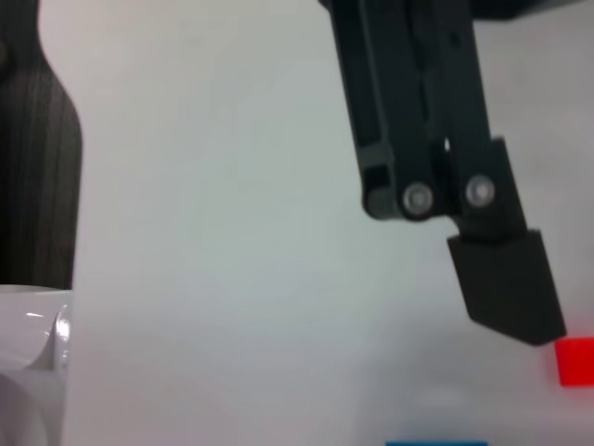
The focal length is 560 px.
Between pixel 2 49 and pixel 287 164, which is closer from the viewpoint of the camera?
pixel 287 164

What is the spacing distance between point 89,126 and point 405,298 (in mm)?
144

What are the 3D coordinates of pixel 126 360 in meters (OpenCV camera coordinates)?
(-0.064, 0.049, 0.206)

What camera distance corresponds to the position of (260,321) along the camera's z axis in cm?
20.6

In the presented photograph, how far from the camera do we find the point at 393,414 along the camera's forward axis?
0.195 metres

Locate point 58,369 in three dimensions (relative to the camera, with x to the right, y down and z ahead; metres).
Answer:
(-0.303, 0.177, 0.701)

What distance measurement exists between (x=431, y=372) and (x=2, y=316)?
67.7 cm

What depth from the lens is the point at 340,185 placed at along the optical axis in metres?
0.218

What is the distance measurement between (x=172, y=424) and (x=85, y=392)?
1.34 inches

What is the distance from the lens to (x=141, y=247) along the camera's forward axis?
21.7 centimetres

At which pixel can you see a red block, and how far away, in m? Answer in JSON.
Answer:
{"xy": [576, 360], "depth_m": 0.188}

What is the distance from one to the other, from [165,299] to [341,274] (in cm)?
6.6

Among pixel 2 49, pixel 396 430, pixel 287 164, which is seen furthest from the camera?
pixel 2 49

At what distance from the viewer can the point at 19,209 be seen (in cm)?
105.8

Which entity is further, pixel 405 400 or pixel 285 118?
pixel 285 118

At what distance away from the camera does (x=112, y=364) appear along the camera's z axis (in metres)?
0.206

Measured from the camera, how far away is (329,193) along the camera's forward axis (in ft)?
0.713

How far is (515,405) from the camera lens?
0.633ft
